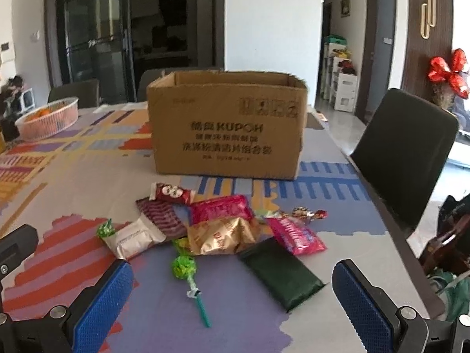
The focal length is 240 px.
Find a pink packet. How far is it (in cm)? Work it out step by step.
Location: (235, 206)
Edges: (191, 211), (249, 207)
Apparent span = sqrt((249 - 191)**2 + (211 - 207)**2) = 58 px
Actual span ~ 7.7 cm
Distance = focal length * actual span / apparent span = 240 * 7.7 / 58 = 31.9 cm
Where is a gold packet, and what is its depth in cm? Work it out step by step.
Location: (230, 234)
Edges: (189, 242), (259, 230)
Apparent span = sqrt((259 - 189)**2 + (242 - 230)**2) = 71 px
Actual span ~ 7.5 cm
Distance = focal length * actual span / apparent span = 240 * 7.5 / 71 = 25.4 cm
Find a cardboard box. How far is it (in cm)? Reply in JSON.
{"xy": [215, 123], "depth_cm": 33.8}
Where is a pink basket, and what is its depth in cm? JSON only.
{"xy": [63, 116], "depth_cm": 61.5}
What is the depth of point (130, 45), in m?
1.463
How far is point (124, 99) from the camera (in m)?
1.728
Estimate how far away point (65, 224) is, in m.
0.293
